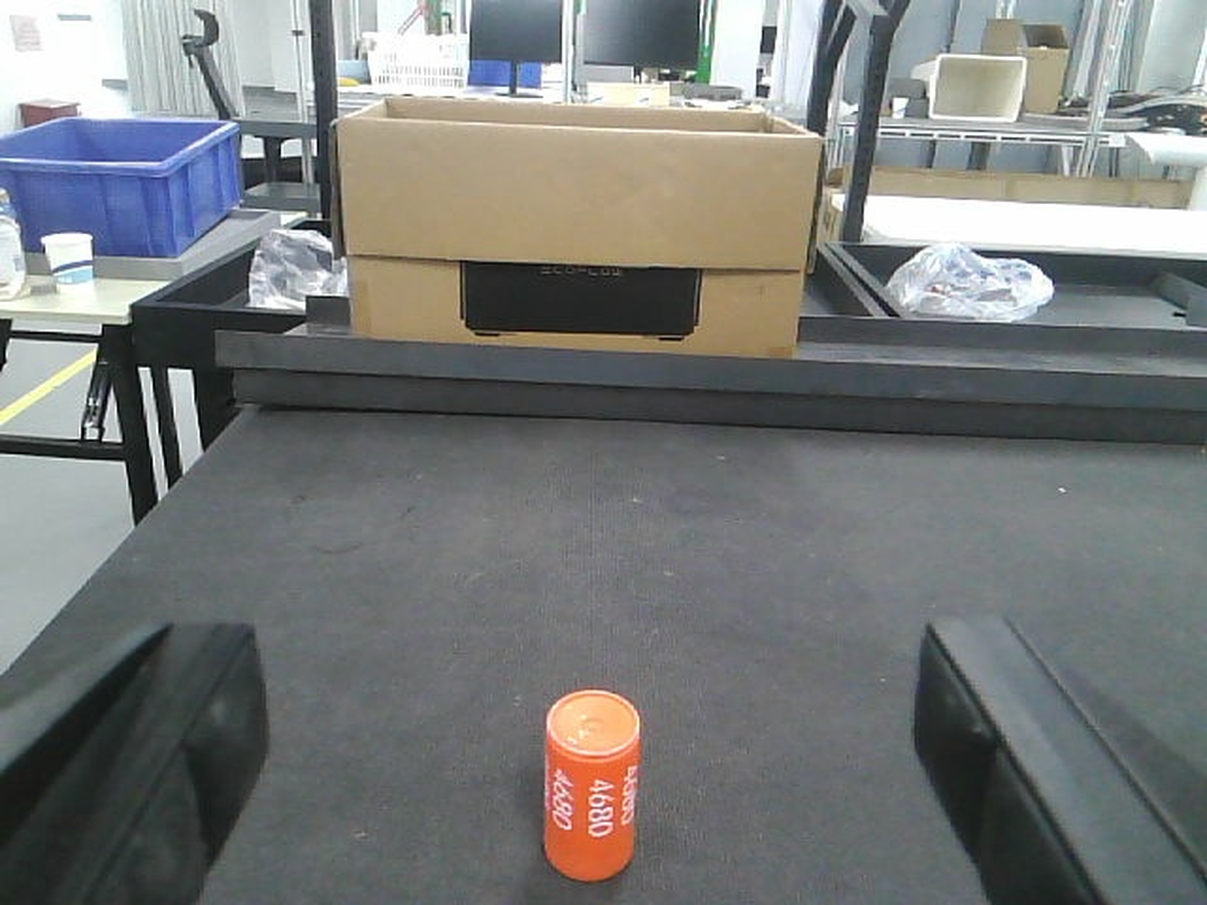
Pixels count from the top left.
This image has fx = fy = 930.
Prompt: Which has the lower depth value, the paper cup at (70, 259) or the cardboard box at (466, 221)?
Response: cardboard box

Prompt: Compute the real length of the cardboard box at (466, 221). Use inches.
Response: 17.8

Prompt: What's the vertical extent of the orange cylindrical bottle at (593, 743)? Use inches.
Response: 3.1

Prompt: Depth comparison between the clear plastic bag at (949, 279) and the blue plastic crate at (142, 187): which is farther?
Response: clear plastic bag

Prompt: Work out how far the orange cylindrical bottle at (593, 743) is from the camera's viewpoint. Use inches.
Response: 17.2

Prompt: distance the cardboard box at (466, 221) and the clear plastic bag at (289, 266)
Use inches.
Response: 23.8

